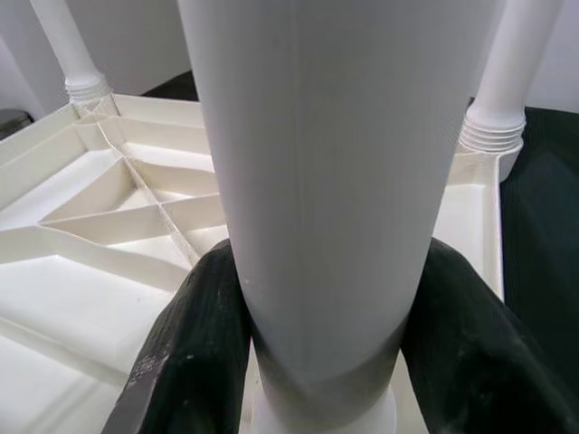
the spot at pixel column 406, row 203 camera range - 5.2 cm.
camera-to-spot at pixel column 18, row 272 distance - 27.1 cm.
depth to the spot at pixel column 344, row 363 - 6.5 cm.
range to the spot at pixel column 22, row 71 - 56.5 cm.
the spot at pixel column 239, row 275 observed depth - 6.6 cm.
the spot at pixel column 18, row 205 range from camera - 34.9 cm.
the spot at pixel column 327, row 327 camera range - 6.0 cm.
